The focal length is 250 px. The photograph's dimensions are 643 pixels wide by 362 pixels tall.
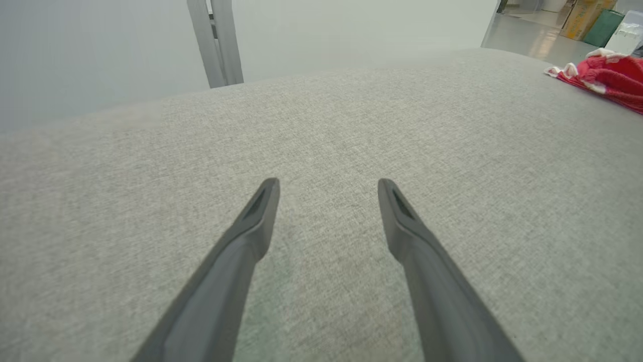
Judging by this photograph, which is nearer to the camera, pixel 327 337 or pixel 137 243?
pixel 327 337

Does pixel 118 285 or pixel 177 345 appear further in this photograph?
pixel 118 285

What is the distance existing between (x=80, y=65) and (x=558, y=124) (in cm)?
66.6

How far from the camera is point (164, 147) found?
0.170 meters

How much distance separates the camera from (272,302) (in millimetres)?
97

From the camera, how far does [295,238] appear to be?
0.118 meters

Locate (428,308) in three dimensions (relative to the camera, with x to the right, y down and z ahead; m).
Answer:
(0.029, 0.037, 0.066)

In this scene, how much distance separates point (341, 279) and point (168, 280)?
0.073 meters

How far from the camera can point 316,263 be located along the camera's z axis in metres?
0.110

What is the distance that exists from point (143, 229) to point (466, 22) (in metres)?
1.089

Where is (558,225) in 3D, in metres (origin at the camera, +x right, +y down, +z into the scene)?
(0.133, 0.029, 0.132)

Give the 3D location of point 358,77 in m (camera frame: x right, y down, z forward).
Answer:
(0.045, -0.114, 0.291)

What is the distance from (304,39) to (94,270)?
59.3 cm

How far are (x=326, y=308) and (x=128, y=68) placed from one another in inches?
21.46

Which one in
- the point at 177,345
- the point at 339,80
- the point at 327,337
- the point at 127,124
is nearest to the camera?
the point at 177,345

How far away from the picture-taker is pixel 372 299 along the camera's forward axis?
0.099 m

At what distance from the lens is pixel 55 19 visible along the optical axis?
34.6 centimetres

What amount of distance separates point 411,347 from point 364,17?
71.0 centimetres

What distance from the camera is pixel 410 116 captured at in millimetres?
210

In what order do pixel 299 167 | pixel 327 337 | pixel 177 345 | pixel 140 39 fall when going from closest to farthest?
pixel 177 345 < pixel 327 337 < pixel 299 167 < pixel 140 39

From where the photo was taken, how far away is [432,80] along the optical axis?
28.5 cm

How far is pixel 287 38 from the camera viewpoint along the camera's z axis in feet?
1.811

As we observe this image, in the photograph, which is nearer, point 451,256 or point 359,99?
point 451,256
